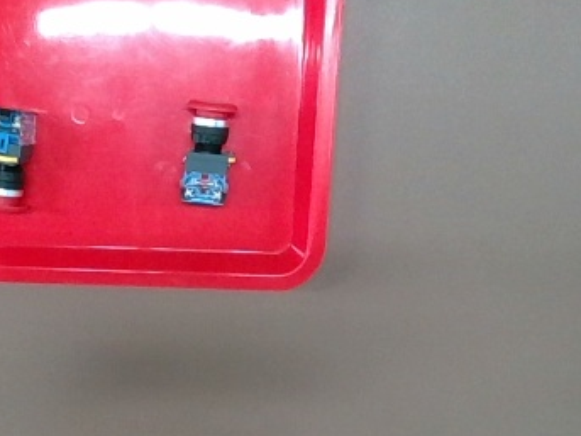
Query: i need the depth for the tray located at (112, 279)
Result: approx. 506 mm
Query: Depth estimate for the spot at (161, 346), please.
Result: approx. 549 mm
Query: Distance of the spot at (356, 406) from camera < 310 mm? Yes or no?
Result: no
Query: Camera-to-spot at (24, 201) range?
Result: approx. 515 mm
